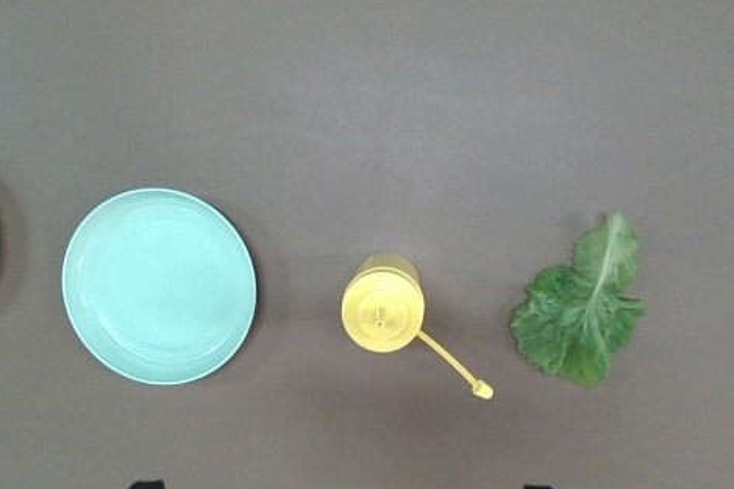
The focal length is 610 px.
If the yellow squeeze bottle @ (383, 302) should be pushed toward the green lettuce leaf, do the fingers go on its right or left side in the camera image?
Answer: Left
Does a tool sliding straight from the yellow squeeze bottle @ (383, 302) to the green lettuce leaf move toward the image's right edge?
Answer: Yes
